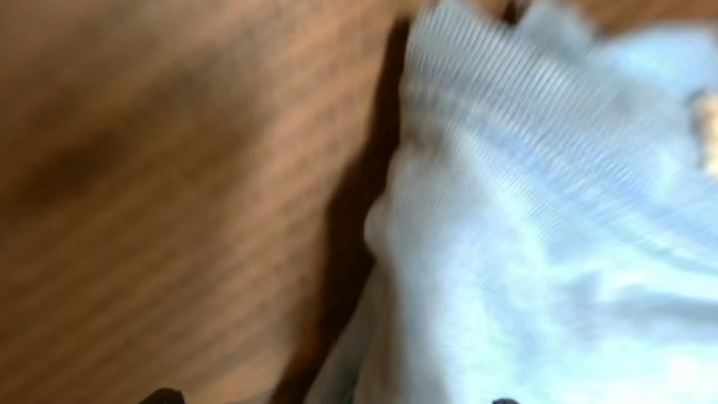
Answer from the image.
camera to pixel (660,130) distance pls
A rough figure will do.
I'd estimate 0.16 metres.
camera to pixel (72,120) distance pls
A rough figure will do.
I'd estimate 0.13 metres.
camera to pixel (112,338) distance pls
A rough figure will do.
I'd estimate 0.14 metres.
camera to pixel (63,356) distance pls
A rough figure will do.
I'd estimate 0.14 metres.
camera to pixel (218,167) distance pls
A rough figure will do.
I'd estimate 0.14 metres.
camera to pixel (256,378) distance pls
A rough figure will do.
I'd estimate 0.16 metres.
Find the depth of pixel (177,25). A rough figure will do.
Roughly 0.13 metres.
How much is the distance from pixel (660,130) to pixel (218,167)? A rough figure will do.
Best guess: 0.12 metres.
